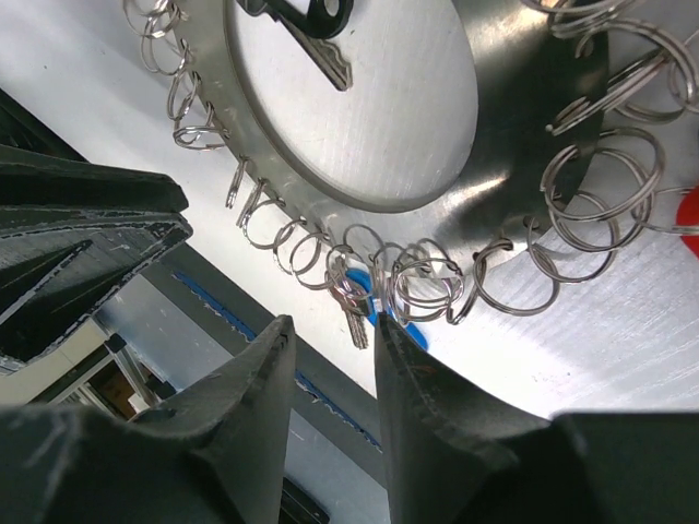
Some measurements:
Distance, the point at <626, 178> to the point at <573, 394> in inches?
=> 3.3 in
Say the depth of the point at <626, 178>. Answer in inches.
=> 4.1 in
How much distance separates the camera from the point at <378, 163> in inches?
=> 5.8 in
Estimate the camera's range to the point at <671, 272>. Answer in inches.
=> 4.4 in
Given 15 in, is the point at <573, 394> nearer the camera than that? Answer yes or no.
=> Yes
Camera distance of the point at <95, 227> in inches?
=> 5.8 in
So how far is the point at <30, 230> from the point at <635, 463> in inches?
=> 6.3 in
